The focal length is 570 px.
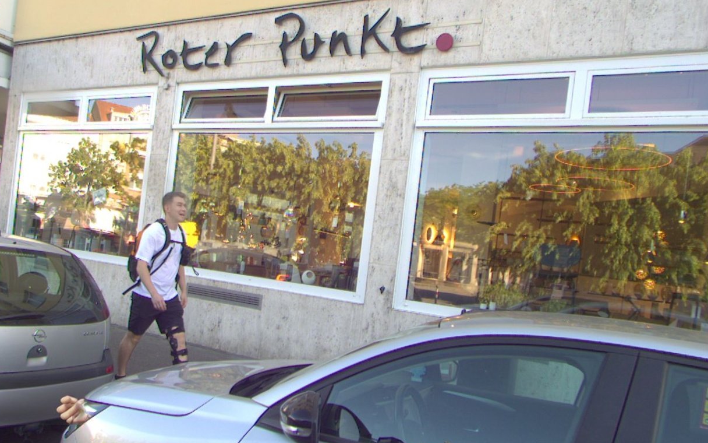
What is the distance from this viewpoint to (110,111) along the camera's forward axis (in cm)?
1139

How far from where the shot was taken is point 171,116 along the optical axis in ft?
26.7

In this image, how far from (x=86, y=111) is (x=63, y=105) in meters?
2.29

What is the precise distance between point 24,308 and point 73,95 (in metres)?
6.79

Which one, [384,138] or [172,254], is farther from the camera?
[384,138]

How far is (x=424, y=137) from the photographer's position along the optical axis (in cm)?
654

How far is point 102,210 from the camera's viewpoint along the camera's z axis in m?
9.29

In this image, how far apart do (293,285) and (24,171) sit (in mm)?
5979

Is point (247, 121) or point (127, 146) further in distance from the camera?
point (127, 146)

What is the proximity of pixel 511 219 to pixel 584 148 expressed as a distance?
43.3 feet

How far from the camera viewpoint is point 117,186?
14.9 metres

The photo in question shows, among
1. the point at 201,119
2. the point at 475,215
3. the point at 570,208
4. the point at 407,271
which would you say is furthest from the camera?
the point at 570,208

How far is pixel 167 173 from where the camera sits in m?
8.05

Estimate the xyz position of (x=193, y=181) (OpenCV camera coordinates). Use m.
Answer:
(-2.43, -0.58, 8.53)

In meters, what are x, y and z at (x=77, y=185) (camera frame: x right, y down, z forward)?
(-5.42, -0.70, 10.82)

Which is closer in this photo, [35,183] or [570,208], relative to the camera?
[35,183]

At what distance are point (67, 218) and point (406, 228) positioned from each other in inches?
252

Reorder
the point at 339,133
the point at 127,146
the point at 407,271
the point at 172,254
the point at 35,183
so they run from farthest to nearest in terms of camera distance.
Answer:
the point at 127,146
the point at 35,183
the point at 339,133
the point at 407,271
the point at 172,254

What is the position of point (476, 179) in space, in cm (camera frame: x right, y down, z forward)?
(238, -78, 1173)

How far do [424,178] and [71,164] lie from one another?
7.37 metres

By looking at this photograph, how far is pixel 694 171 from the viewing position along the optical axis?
12343mm

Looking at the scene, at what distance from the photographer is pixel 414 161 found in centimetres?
658

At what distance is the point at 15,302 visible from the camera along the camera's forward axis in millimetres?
3532
